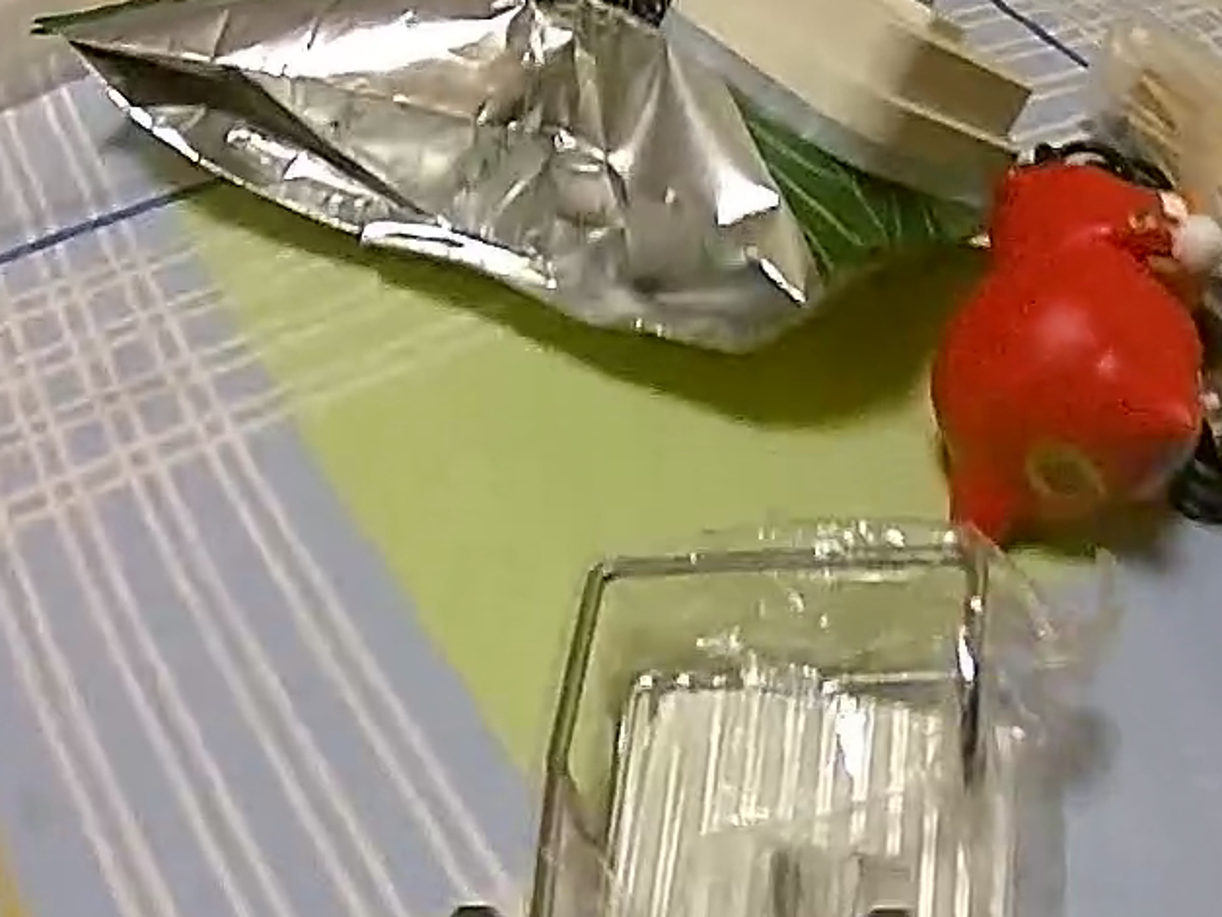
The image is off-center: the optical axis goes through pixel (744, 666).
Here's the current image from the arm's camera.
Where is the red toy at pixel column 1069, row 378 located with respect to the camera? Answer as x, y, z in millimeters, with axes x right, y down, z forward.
(58, -32, 216)
